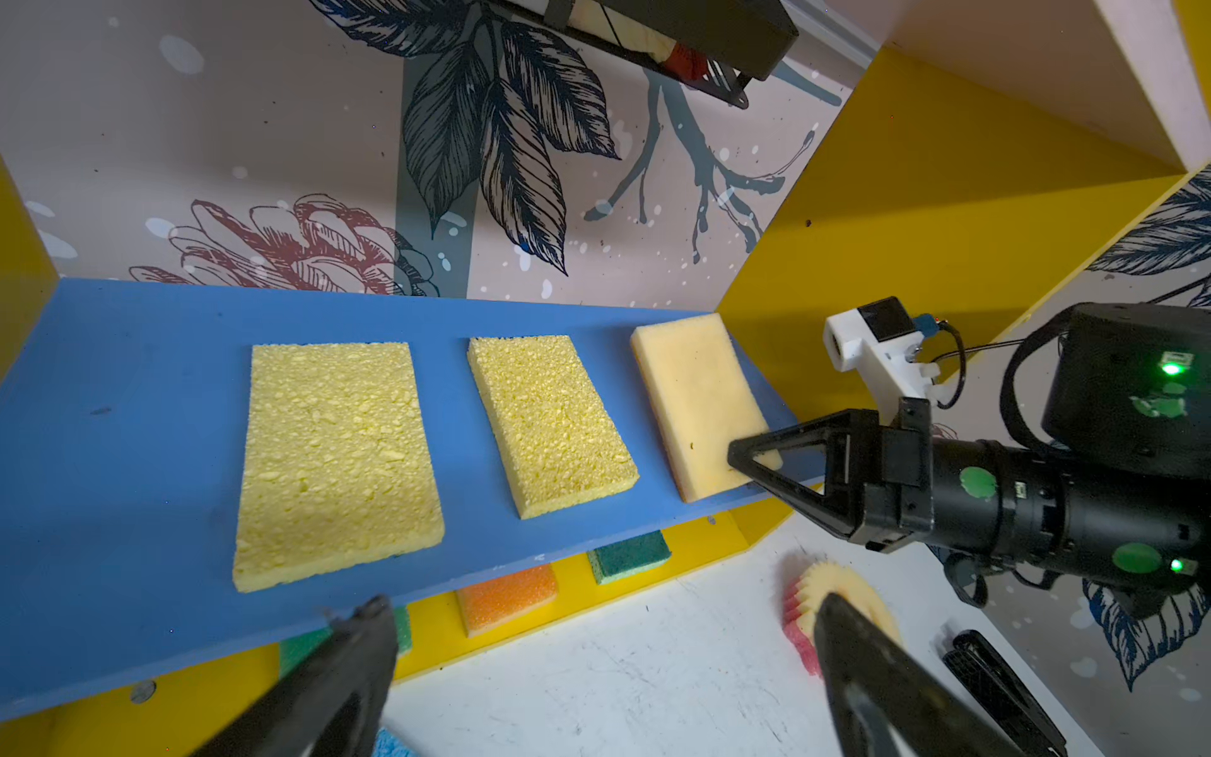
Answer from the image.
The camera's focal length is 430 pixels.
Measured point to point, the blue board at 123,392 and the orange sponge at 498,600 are 23.6 cm apart.
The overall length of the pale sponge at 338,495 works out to 11.7 cm.
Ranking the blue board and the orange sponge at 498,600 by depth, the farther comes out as the orange sponge.
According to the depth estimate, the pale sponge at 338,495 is 19.1 cm from the camera.
